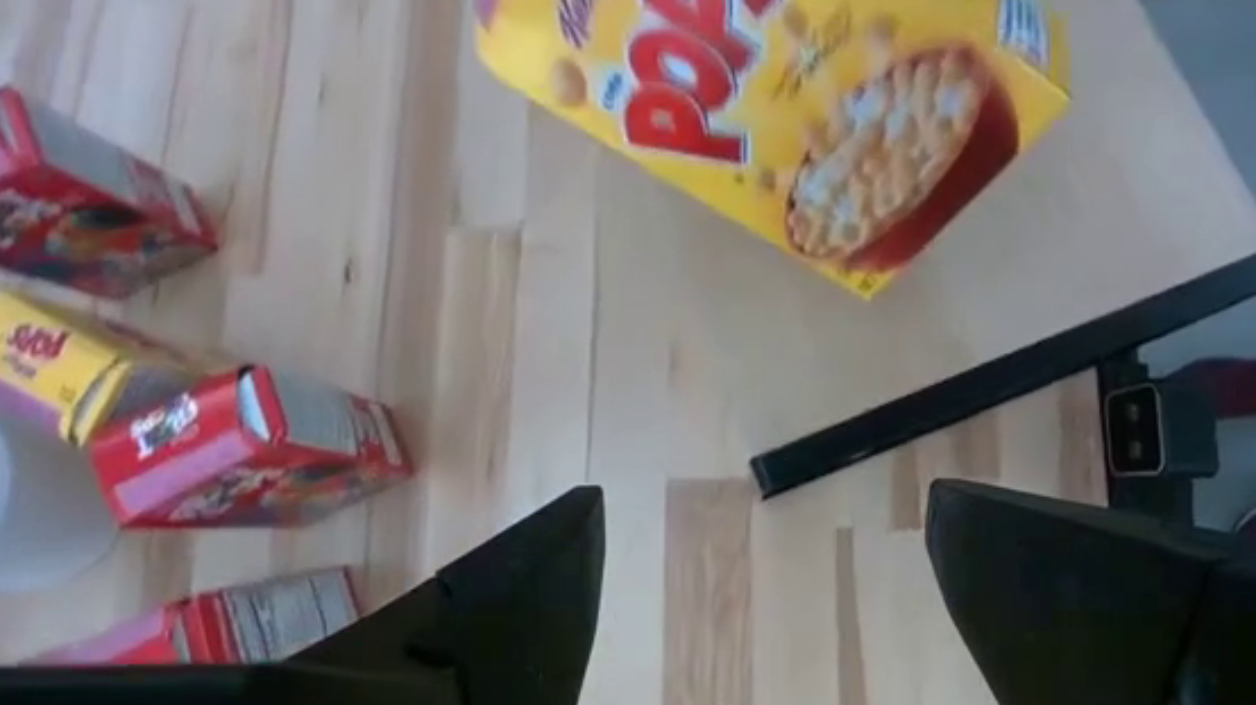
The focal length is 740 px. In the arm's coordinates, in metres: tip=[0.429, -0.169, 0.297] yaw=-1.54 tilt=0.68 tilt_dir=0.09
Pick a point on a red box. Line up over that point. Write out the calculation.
Red box: at (264, 449)
Where the gripper would land: (744, 608)
Offset right in the picture ≈ -0.191 m
Offset up in the picture ≈ 0.054 m
Picture right, in the arm's axes = (cos(yaw), sin(yaw)) = (cos(-1.54), sin(-1.54)) = (0.031, -1.000)
Picture up, in the arm's axes = (-sin(yaw), cos(yaw)) = (1.000, 0.031)
Move = offset right × picture right + offset up × picture up = -0.191 × (0.031, -1.000) + 0.054 × (1.000, 0.031) = (0.048, 0.193) m
Target = tip + move = (0.429, -0.169) + (0.048, 0.193) = (0.477, 0.024) m
Length of the move = √(0.048² + 0.193²) = 0.199 m
Lined up before the move (within 0.02 m)? 0.199 ≥ 0.02, so no
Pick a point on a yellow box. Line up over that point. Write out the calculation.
Yellow box: at (62, 363)
Where the gripper would land: (744, 608)
Offset right in the picture ≈ -0.273 m
Offset up in the picture ≈ 0.087 m
Picture right, in the arm's axes = (cos(yaw), sin(yaw)) = (cos(-1.54), sin(-1.54)) = (0.031, -1.000)
Picture up, in the arm's axes = (-sin(yaw), cos(yaw)) = (1.000, 0.031)
Move = offset right × picture right + offset up × picture up = -0.273 × (0.031, -1.000) + 0.087 × (1.000, 0.031) = (0.079, 0.276) m
Target = tip + move = (0.429, -0.169) + (0.079, 0.276) = (0.508, 0.107) m
Length of the move = √(0.079² + 0.276²) = 0.287 m
Lined up before the move (within 0.02 m)? 0.287 ≥ 0.02, so no
